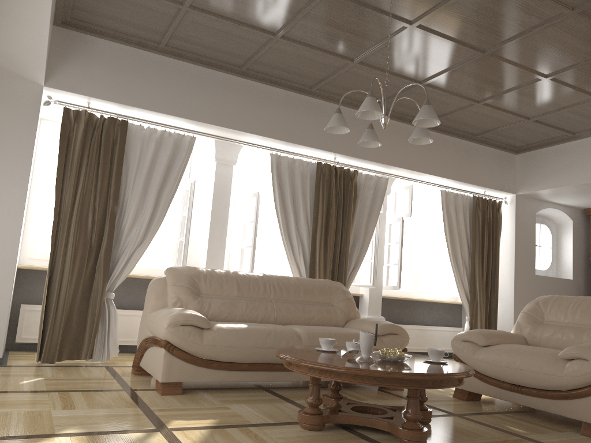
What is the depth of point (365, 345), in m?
2.837
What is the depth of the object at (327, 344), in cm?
326.3
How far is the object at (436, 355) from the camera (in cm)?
309.6
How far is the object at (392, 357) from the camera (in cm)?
297.9
